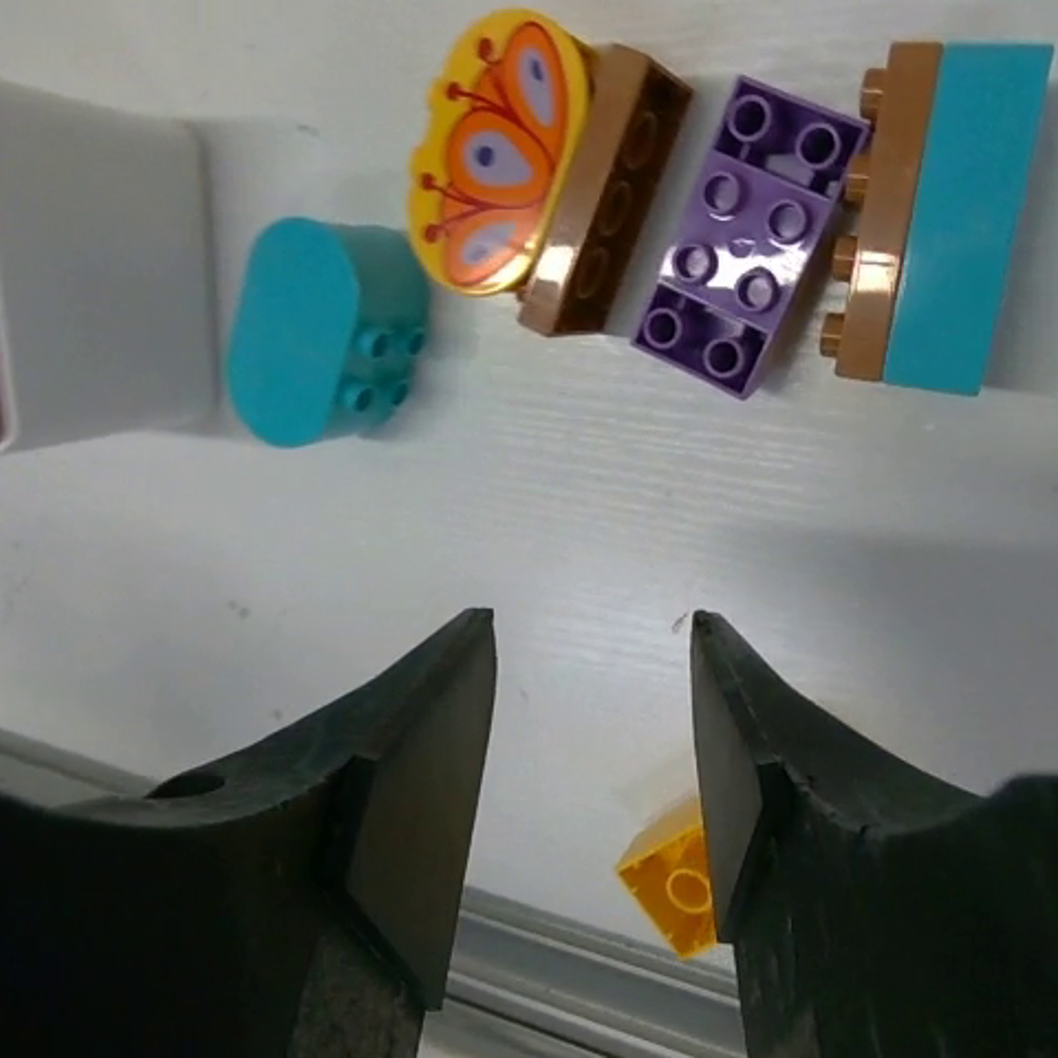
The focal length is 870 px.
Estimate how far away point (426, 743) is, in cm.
10.4
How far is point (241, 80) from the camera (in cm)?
25.5
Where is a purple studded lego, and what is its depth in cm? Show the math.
Pixel: (772, 175)
Edges: (686, 369), (805, 101)
Span in pixels = √((805 - 686)² + (369 - 101)²) = 293 px
Actual span ≈ 6.2 cm
Distance from the camera = focal length · actual span / span in pixels = 870 · 6.2 / 293 = 18.4 cm
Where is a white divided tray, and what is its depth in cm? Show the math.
Pixel: (87, 192)
Edges: (58, 98), (58, 441)
Span in pixels = 441 - 98 = 343 px
Actual span ≈ 8.9 cm
Distance from the camera = focal length · actual span / span in pixels = 870 · 8.9 / 343 = 22.6 cm
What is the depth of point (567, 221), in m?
0.19
